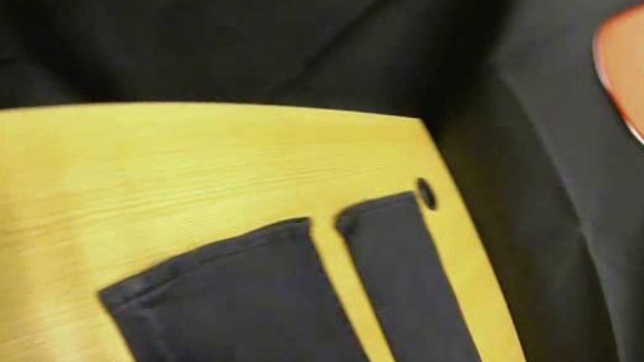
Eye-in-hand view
Camera-to-point (521, 72) range? -> 622 mm
Is it the case that point (333, 60) lies farther from the camera than point (206, 130)? Write 1 for yes and 0 for no. -> 1
Can you tell how much farther the camera is from point (399, 123) than from point (370, 130)? -> 100 mm
Depth reading at point (620, 274)? -> 539 mm
what is distance of point (594, 303) to the camera -> 569 mm
Judging from the image, how far is point (206, 130) from point (521, 72)? -> 566 mm
